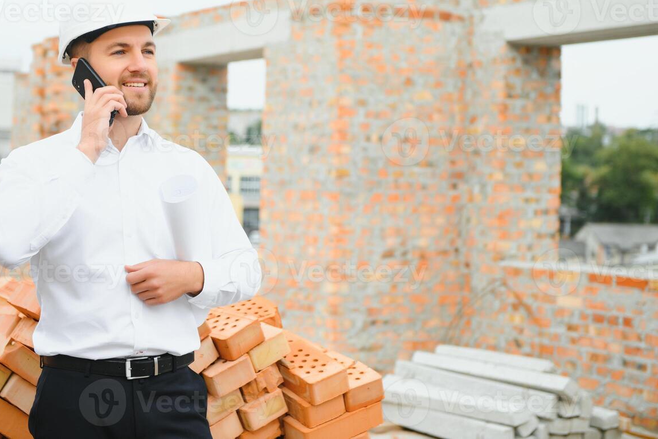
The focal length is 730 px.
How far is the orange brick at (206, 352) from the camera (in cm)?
315.8
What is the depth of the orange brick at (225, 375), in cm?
318.6
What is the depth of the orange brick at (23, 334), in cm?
315.6
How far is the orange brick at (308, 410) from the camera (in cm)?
337.1
